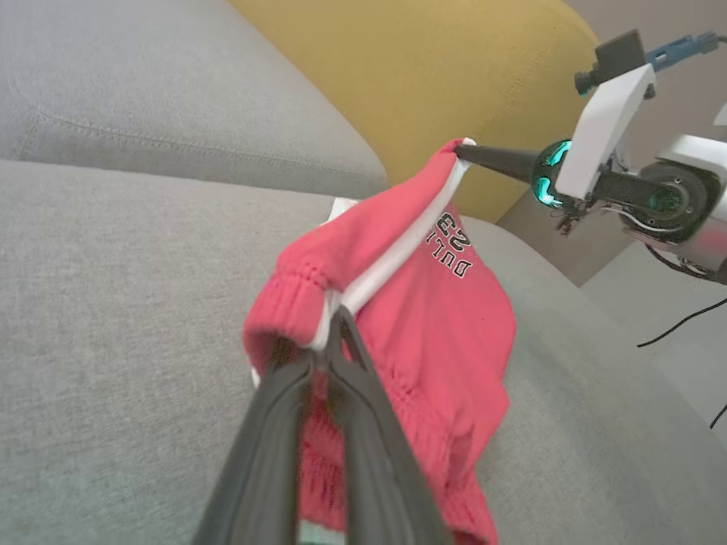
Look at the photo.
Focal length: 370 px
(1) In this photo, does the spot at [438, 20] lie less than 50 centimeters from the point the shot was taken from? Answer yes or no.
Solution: no
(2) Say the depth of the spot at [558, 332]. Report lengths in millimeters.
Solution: 414
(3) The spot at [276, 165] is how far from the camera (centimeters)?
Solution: 49.3
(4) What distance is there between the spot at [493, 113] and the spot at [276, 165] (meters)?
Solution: 0.363
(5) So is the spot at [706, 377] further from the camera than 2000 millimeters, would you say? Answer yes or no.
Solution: no
